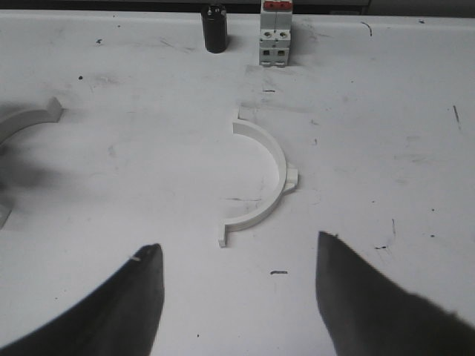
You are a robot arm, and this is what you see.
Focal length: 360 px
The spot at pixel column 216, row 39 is 21 mm above the work surface.
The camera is 338 mm above the work surface.
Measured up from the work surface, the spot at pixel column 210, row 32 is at 31 mm.
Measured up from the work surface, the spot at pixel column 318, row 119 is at 0 mm.
